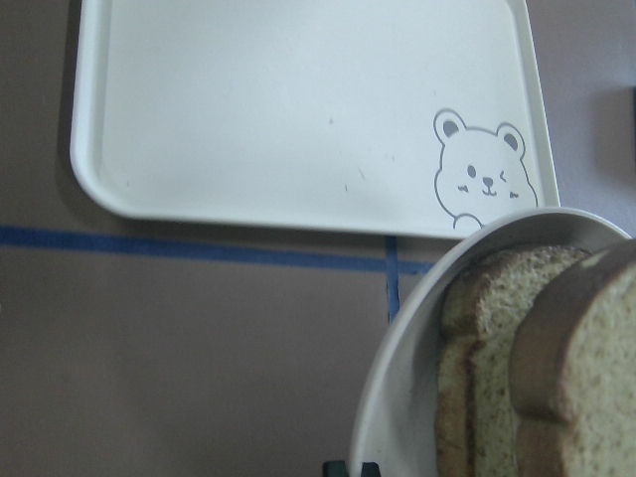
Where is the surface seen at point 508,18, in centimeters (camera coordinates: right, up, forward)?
(17.6, 20.7, 42.7)

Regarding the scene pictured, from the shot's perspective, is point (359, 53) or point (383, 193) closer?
point (383, 193)

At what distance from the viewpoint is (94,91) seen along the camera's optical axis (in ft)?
0.86

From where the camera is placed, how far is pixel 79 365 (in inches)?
9.15

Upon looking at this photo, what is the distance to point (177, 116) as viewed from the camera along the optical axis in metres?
0.28

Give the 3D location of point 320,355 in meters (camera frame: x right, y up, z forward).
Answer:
(0.001, -0.070, 0.284)

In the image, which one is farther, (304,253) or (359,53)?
(359,53)

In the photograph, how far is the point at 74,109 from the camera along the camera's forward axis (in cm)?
25.4

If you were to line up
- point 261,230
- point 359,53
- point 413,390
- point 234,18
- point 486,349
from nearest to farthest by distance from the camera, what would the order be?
point 486,349, point 413,390, point 261,230, point 234,18, point 359,53

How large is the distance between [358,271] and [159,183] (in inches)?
5.30

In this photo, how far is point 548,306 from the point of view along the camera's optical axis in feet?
0.53

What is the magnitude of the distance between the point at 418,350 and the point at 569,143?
1.054 ft

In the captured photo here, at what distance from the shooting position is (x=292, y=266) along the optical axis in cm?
28.7

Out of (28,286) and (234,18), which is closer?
(28,286)

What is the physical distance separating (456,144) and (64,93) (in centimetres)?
27.0

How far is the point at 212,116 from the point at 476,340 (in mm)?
205

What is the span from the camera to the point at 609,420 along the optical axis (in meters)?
0.14

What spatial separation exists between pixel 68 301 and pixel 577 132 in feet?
1.43

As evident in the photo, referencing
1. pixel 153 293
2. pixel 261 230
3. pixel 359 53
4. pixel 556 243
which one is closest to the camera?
pixel 556 243

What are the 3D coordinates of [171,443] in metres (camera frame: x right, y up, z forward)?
(-0.077, -0.106, 0.242)

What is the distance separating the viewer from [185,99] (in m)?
0.28

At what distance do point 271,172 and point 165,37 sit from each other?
0.348ft

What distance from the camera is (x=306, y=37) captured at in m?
0.33
